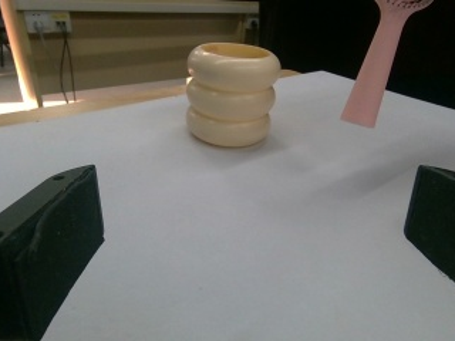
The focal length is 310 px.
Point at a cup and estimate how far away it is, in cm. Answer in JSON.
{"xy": [229, 93], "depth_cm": 32.3}
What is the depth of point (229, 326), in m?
0.174
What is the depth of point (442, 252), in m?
0.081
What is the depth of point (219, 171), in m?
0.314
